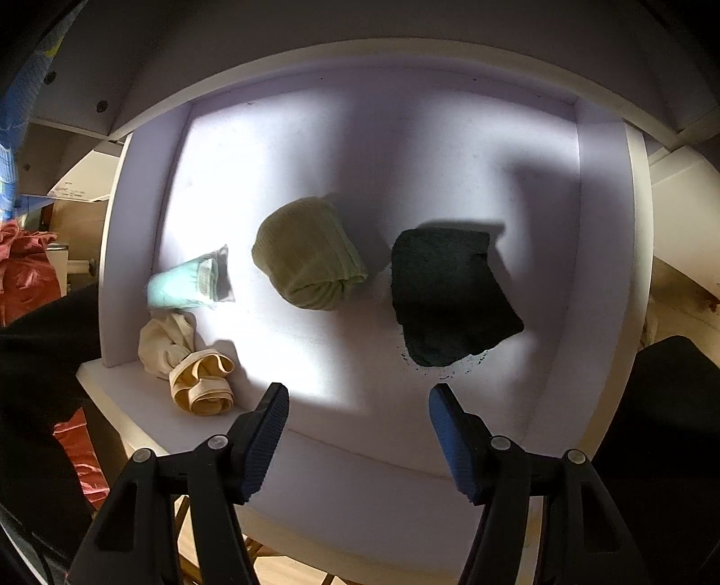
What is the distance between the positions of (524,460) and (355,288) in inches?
5.89

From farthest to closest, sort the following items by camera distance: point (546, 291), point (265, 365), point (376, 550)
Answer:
point (265, 365)
point (546, 291)
point (376, 550)

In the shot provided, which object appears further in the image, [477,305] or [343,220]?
[343,220]

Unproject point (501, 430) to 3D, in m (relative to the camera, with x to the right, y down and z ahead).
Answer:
(0.104, 0.084, 0.169)

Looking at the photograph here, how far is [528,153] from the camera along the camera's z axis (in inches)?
5.58

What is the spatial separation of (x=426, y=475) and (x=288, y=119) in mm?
314

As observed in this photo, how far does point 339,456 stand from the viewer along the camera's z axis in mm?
199

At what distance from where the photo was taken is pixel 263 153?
20.1 centimetres

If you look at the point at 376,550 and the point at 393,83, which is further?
the point at 393,83

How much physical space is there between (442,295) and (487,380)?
74mm

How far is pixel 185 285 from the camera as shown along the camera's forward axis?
0.211 m

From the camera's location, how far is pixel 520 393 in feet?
0.534

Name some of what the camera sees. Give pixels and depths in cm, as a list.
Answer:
- olive-green ribbed roll (306, 260): 15.1 cm
- dark green folded cloth (446, 292): 14.3 cm

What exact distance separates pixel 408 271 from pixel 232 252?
0.154 metres

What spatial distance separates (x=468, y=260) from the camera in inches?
5.36

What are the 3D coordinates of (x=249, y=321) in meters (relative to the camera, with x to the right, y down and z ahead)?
(-0.089, 0.005, 0.220)

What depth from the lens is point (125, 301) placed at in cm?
23.3

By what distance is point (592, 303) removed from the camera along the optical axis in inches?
4.57
